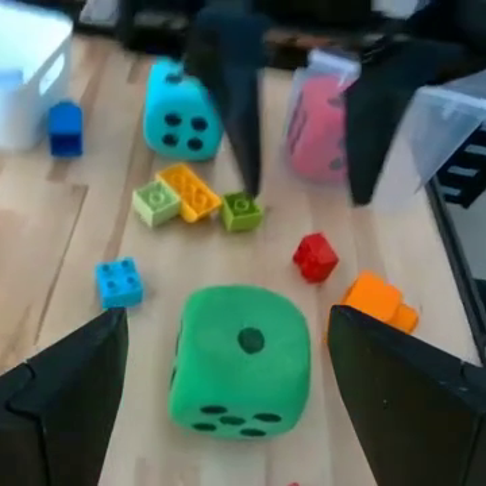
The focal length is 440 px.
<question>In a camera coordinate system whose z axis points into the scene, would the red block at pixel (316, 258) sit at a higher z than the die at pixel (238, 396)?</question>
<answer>Yes</answer>
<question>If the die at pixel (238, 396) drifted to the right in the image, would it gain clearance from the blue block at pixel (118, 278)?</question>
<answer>Yes</answer>
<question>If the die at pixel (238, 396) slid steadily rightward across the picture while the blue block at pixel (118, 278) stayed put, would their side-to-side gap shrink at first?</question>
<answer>No</answer>
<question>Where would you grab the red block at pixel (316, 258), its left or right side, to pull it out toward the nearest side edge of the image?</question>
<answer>Right</answer>
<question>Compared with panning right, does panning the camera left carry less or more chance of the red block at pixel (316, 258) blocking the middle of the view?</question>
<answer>Less</answer>
